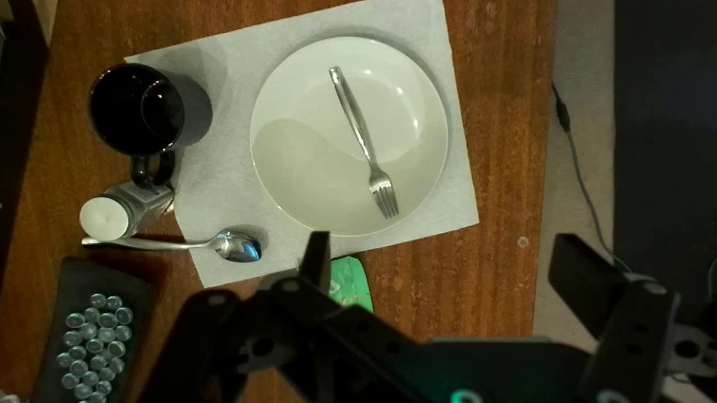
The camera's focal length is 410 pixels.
Question: Grasp planning: width of the plate seen at <307, 155>?
Answer: 222 millimetres

Question: The spoon seen at <232, 244> is how far from the camera?
Answer: 475 millimetres

